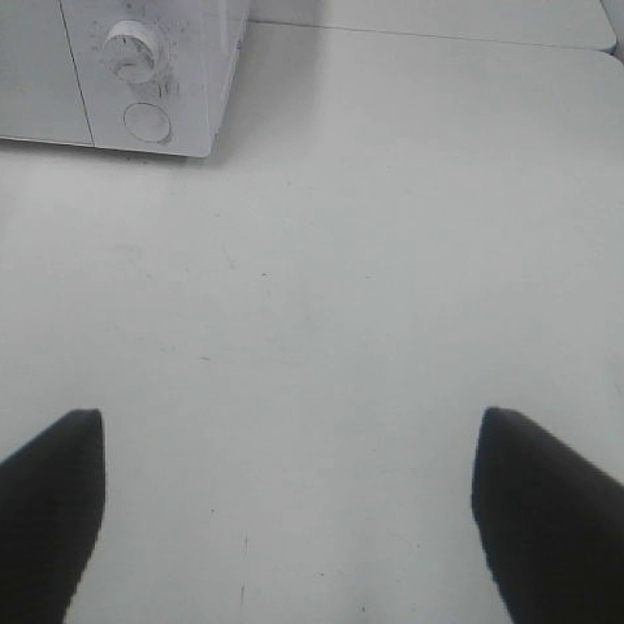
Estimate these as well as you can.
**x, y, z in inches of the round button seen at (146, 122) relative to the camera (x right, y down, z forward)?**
[-4.4, -4.9, 19.5]

